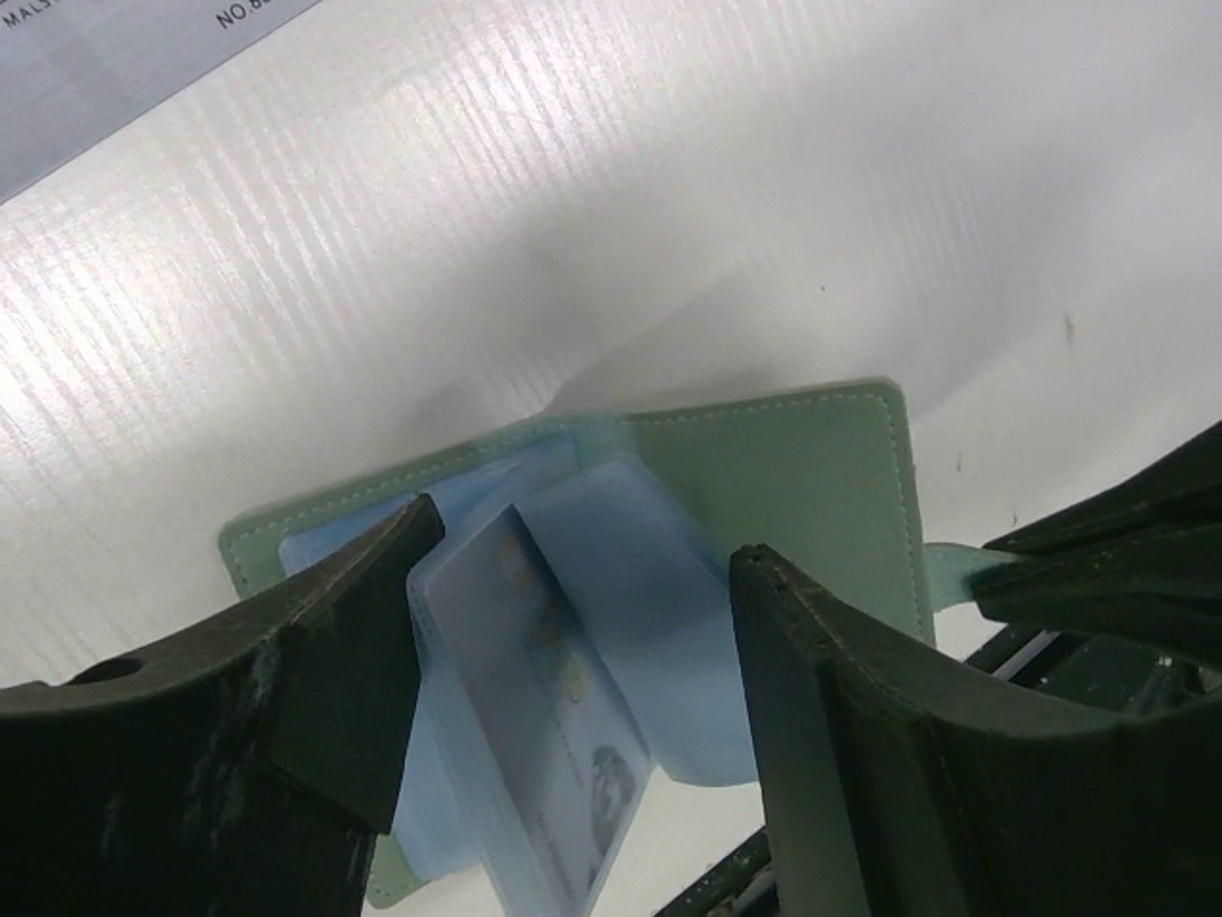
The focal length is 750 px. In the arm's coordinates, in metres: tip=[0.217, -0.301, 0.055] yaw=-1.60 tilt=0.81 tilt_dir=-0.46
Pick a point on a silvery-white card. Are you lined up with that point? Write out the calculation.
Silvery-white card: at (86, 65)
Where the gripper would land if lowered straight down: (580, 559)
Error right in the picture ≈ -0.083 m
Error up in the picture ≈ 0.095 m
Picture right, in the arm's axes = (cos(yaw), sin(yaw)) = (cos(-1.60), sin(-1.60)) = (-0.029, -1.000)
Picture up, in the arm's axes = (-sin(yaw), cos(yaw)) = (1.000, -0.029)
Move = error right × picture right + error up × picture up = -0.083 × (-0.029, -1.000) + 0.095 × (1.000, -0.029) = (0.097, 0.080) m
Target = tip + move = (0.217, -0.301) + (0.097, 0.080) = (0.314, -0.221) m
Distance to move = √(0.097² + 0.080²) = 0.126 m
Lined up (within 0.02 m)? 0.126 ≥ 0.02, so no
